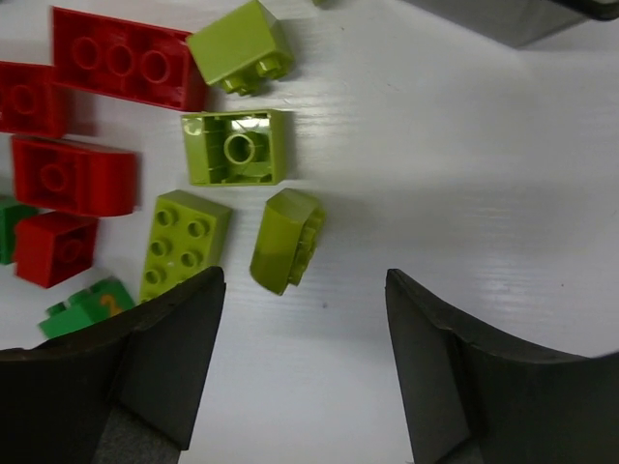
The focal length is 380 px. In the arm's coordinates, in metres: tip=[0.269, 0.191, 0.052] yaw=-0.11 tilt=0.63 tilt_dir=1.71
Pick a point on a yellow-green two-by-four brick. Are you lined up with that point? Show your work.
Yellow-green two-by-four brick: pixel (190, 224)
Spot straight below the gripper: (308, 269)
Gap right in the image ~ -0.059 m
Gap up in the image ~ 0.013 m
Image right, in the arm's axes = (cos(yaw), sin(yaw)) = (cos(-0.11), sin(-0.11)) = (0.994, -0.110)
Image up, in the arm's axes = (-sin(yaw), cos(yaw)) = (0.110, 0.994)
Move = gap right * image right + gap up * image up = -0.059 * (0.994, -0.110) + 0.013 * (0.110, 0.994) = (-0.057, 0.019) m
Target = tip + move = (0.269, 0.191) + (-0.057, 0.019) = (0.212, 0.210) m
Distance to move = sqrt((-0.057)**2 + 0.019**2) = 0.060 m
Lined up (within 0.02 m)? 0.060 >= 0.02, so no
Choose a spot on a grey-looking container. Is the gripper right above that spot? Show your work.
Grey-looking container: pixel (516, 23)
Spot straight below the gripper: (308, 269)
Gap right in the image ~ 0.072 m
Gap up in the image ~ 0.090 m
Image right, in the arm's axes = (cos(yaw), sin(yaw)) = (cos(-0.11), sin(-0.11)) = (0.994, -0.110)
Image up, in the arm's axes = (-sin(yaw), cos(yaw)) = (0.110, 0.994)
Move = gap right * image right + gap up * image up = 0.072 * (0.994, -0.110) + 0.090 * (0.110, 0.994) = (0.081, 0.082) m
Target = tip + move = (0.269, 0.191) + (0.081, 0.082) = (0.350, 0.273) m
Distance to move = sqrt(0.081**2 + 0.082**2) = 0.115 m
Lined up (within 0.02 m)? 0.115 >= 0.02, so no
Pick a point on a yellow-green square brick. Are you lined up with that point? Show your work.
Yellow-green square brick: pixel (242, 50)
Spot straight below the gripper: (308, 269)
Gap right in the image ~ -0.025 m
Gap up in the image ~ 0.085 m
Image right, in the arm's axes = (cos(yaw), sin(yaw)) = (cos(-0.11), sin(-0.11)) = (0.994, -0.110)
Image up, in the arm's axes = (-sin(yaw), cos(yaw)) = (0.110, 0.994)
Move = gap right * image right + gap up * image up = -0.025 * (0.994, -0.110) + 0.085 * (0.110, 0.994) = (-0.015, 0.087) m
Target = tip + move = (0.269, 0.191) + (-0.015, 0.087) = (0.254, 0.278) m
Distance to move = sqrt((-0.015)**2 + 0.087**2) = 0.088 m
Lined up (within 0.02 m)? 0.088 >= 0.02, so no
